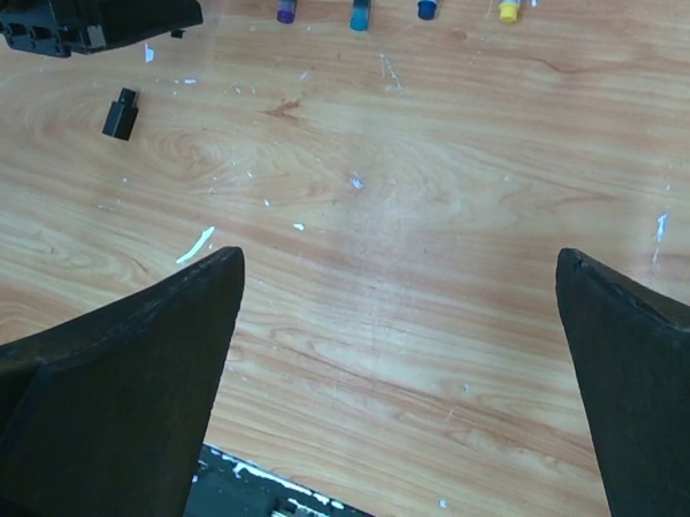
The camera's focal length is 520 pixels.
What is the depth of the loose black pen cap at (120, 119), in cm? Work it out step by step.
True size ~ 3.3 cm
Edges: (114, 138), (130, 90)
Apparent size = sqrt((130 - 114)**2 + (138 - 90)**2) = 51 px
Distance from the camera = focal length * true size / apparent size = 520 * 3.3 / 51 = 33.6 cm
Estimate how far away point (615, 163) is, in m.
0.257
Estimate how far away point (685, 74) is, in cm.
25.2
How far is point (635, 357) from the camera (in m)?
0.100
